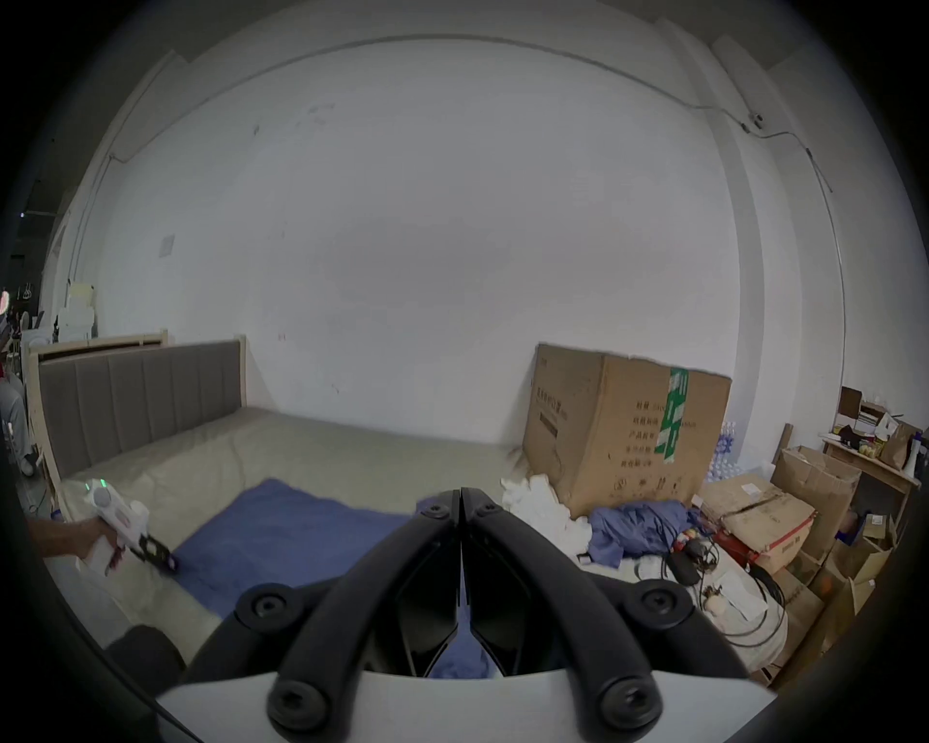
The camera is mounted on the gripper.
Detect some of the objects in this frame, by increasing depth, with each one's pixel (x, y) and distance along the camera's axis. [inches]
- crumpled navy blue cloth: [636, 528], 21.3 in
- large brown cardboard box: [604, 429], 24.8 in
- white cloth: [533, 500], 28.6 in

